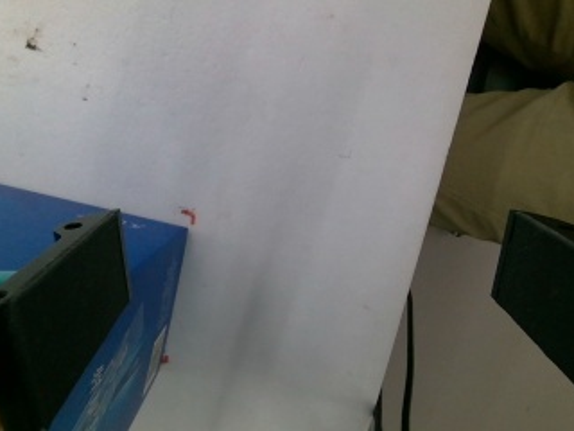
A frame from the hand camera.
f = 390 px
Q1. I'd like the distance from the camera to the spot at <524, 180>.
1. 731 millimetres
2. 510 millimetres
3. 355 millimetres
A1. 3. 355 millimetres

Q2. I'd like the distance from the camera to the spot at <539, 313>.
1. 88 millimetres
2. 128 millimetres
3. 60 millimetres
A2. 1. 88 millimetres

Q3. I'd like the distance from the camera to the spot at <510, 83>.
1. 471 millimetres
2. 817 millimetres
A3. 1. 471 millimetres

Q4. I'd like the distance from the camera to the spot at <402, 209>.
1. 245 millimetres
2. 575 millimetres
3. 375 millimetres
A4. 1. 245 millimetres

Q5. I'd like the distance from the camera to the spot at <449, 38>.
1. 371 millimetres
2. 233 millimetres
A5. 2. 233 millimetres

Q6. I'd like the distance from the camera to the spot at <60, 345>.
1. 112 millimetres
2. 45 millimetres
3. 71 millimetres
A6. 3. 71 millimetres

